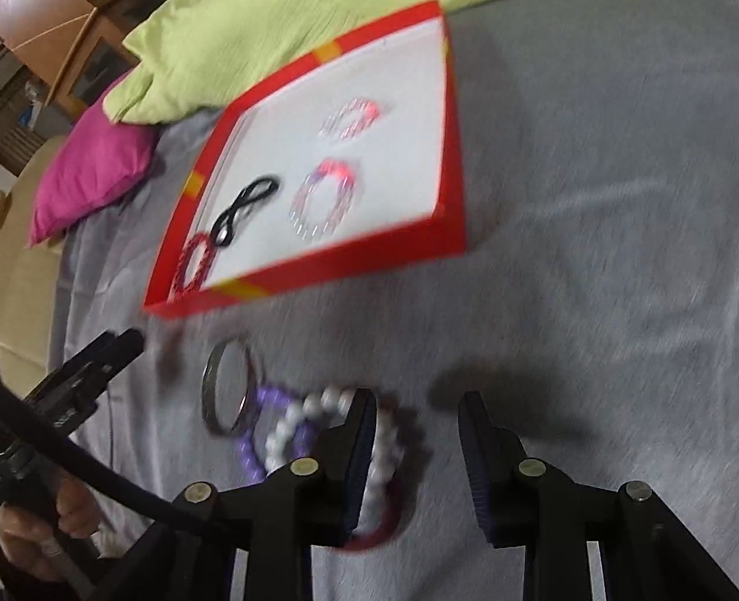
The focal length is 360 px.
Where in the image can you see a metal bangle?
(227, 385)

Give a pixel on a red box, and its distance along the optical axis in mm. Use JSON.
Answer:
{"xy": [349, 263], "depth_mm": 167}

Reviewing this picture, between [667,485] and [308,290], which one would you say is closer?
[667,485]

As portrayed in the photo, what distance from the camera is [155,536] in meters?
0.055

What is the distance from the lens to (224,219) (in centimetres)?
26.1

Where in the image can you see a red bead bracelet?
[193, 263]

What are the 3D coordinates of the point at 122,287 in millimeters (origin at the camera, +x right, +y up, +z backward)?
(-342, 19, -407)

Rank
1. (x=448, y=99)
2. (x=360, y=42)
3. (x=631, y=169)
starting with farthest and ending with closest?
1. (x=360, y=42)
2. (x=448, y=99)
3. (x=631, y=169)

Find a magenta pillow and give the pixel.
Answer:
(94,168)

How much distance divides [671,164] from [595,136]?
0.042 m

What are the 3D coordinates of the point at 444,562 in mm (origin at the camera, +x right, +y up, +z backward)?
(26, -102, -110)

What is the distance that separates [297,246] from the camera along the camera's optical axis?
0.687 ft

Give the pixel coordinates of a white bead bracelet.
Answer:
(301, 414)

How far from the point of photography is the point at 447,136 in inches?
6.11

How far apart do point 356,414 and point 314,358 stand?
0.247ft

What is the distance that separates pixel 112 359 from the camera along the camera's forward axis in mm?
185

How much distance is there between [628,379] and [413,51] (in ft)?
0.947

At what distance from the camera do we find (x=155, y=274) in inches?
10.94

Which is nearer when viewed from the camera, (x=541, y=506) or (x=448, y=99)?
(x=541, y=506)

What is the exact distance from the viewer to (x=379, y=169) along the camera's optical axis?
19.8cm

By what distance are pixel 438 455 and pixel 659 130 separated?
0.624 feet

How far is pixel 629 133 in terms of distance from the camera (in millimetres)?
131

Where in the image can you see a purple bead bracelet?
(256, 443)
